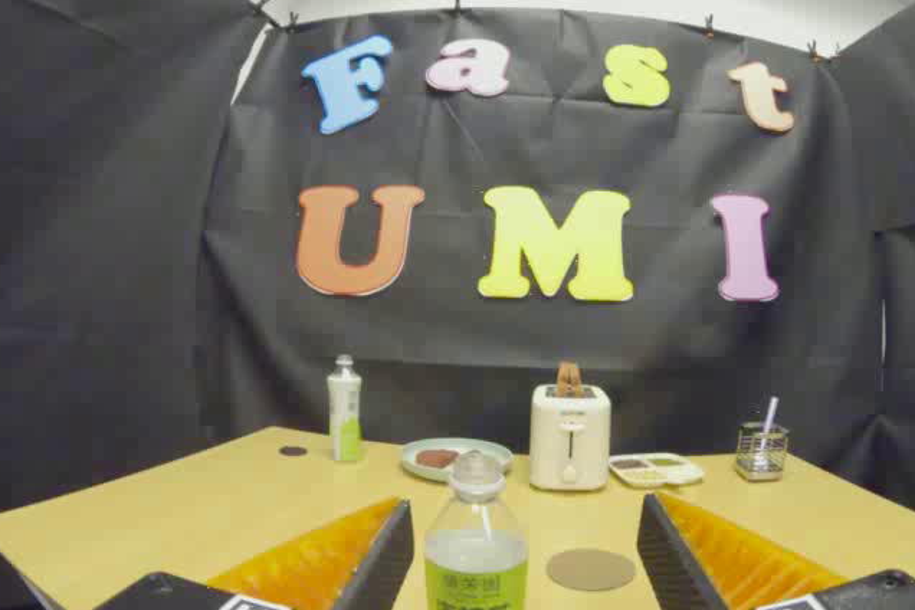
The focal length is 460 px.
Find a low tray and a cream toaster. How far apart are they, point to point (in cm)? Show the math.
Low tray: pixel (658, 468), depth ≈ 74.7 cm
Cream toaster: pixel (570, 438), depth ≈ 67.2 cm
Difference across the image ≈ 19.1 cm
Depth difference = 74.7 − 67.2 = 7.5 cm
Straight-line distance = √(difference across the image² + depth difference²) = √(19.1² + 7.5²) = 20.5 cm
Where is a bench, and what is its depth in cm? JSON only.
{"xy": [160, 528], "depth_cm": 34.7}
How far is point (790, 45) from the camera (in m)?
1.094
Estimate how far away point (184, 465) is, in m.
0.587
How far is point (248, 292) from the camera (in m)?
0.968
